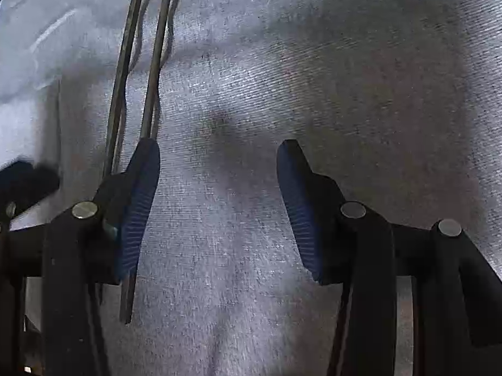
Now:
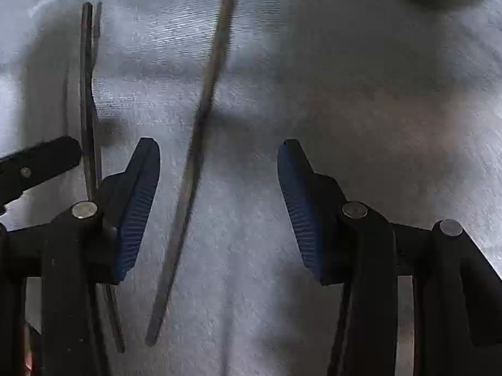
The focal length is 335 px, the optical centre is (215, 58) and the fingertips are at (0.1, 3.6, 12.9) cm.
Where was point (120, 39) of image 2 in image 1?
[99, 53]
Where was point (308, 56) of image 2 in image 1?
[231, 34]
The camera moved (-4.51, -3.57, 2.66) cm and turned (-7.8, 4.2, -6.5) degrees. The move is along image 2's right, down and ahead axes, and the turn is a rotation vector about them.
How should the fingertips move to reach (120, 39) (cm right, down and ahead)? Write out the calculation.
Match in image 1: (99, 53)
Lens distortion: too large to triangulate
Depth by eye: about 21.3 cm
Right of the camera: about -6.2 cm
Down from the camera: about -1.3 cm
From the fingertips = (right, down, depth) - fingertips = (-6.2, -1.3, 21.3) - (0.1, 3.6, 12.9) = (-6.3, -4.9, 8.4) cm
Between the fingers? no
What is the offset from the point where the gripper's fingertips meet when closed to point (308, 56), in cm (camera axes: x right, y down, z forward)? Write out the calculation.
Match in image 1: (231, 34)
Lens distortion: small
Without the rotation = (231, 34) rotated by (7.8, -4.2, 6.5) degrees = (212, -12)
Parallax in x = 212 - 308 = -96 px
Pixels from centre = 212 - 215 = -3 px
Depth = (focal length * move right - pixels from centre * move ahead) / parallax = (335 * (-4.51) - (-3) * 2.66) / (-96) = (-1510.85 - (-7.98)) / (-96) = -1502.87 / (-96) = 15.7 cm
Right of the camera: about 4.5 cm
Down from the camera: about -0.1 cm
From the fingertips = (right, down, depth) - fingertips = (4.5, -0.1, 15.7) - (0.1, 3.6, 12.9) = (4.4, -3.7, 2.8) cm
Between the fingers? no
